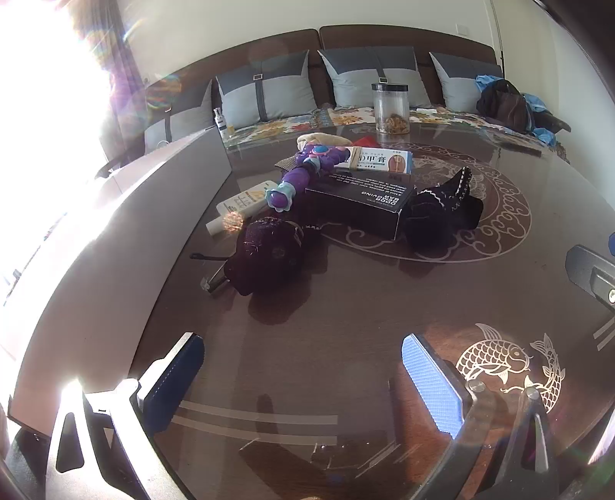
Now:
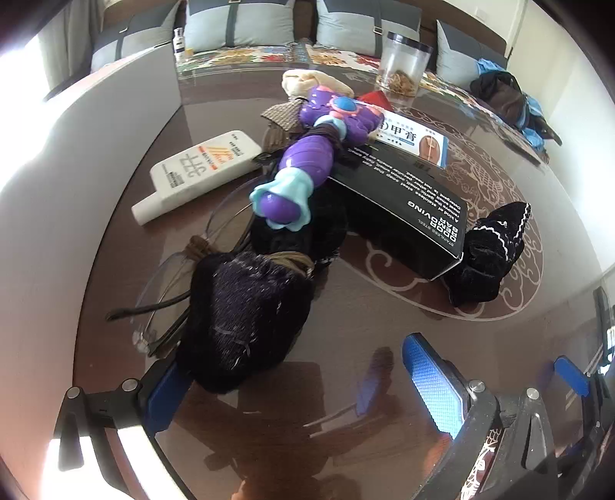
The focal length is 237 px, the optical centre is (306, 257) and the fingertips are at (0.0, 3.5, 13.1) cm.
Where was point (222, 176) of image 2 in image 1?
[259, 205]
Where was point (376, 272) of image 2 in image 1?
[352, 240]
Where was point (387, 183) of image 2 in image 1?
[352, 187]
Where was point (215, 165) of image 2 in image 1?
[255, 200]
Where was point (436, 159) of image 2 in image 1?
[402, 169]
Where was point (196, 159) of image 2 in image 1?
[244, 199]
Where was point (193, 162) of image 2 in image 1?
[242, 200]
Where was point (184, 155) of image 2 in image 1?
[236, 197]
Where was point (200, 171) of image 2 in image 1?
[247, 204]
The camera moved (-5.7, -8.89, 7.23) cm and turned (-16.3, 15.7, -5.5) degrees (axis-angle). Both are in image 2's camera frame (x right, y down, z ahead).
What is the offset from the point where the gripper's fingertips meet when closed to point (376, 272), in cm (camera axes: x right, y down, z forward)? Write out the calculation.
Same point in image 1: (352, 240)
Lens distortion: small
Corrected for the turn = (352, 240) rotated by (16.3, -15.7, 5.5) degrees = (292, 171)
Shift in y = 171 - 272 = -101 px
Pixels from centre = 171 - 257 = -86 px
Depth = (focal length × move down - pixels from centre × move ahead) / shift = (237 × (-8.89) - (-86) × 7.23) / (-101) = (-2106.93 - (-621.78)) / (-101) = -1485.15 / (-101) = 14.7 cm
Right of the camera = (x - centre x) × depth / focal length = (376 - 306) × 14.7 / 237 = 4.3 cm
Down from the camera = (y - centre y) × depth / focal length = (272 - 257) × 14.7 / 237 = 0.9 cm
From the fingertips = (right, down, depth) - fingertips = (4.3, 0.9, 14.7) - (0.0, 3.5, 13.1) = (4.3, -2.6, 1.6) cm
Between the fingers? no
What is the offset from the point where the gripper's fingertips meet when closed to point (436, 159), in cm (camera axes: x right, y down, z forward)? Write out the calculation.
Same point in image 1: (402, 169)
Lens distortion: too large to triangulate
Estimated depth ≈ 18.3 cm
Right of the camera ≈ 12.1 cm
Down from the camera ≈ -9.1 cm
From the fingertips = (right, down, depth) - fingertips = (12.1, -9.1, 18.3) - (0.0, 3.5, 13.1) = (12.1, -12.6, 5.2) cm
Between the fingers? no
